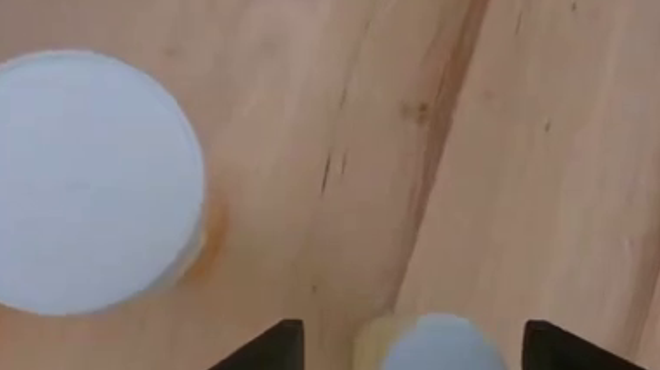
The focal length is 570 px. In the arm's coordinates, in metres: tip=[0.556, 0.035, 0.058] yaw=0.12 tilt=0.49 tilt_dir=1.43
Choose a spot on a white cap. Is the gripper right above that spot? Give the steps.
White cap: pixel (65, 171)
Spot straight below the gripper: (423, 342)
Offset right in the image ≈ -0.063 m
Offset up in the image ≈ 0.029 m
Image right, in the arm's axes = (cos(yaw), sin(yaw)) = (cos(0.12), sin(0.12)) = (0.993, 0.120)
Image up, in the arm's axes = (-sin(yaw), cos(yaw)) = (-0.120, 0.993)
Move = offset right × image right + offset up × image up = -0.063 × (0.993, 0.120) + 0.029 × (-0.120, 0.993) = (-0.066, 0.021) m
Goal = tip + move = (0.556, 0.035) + (-0.066, 0.021) = (0.490, 0.056) m
Distance to move = √((-0.066)² + 0.021²) = 0.069 m
Lined up (within 0.02 m)? 0.069 ≥ 0.02, so no
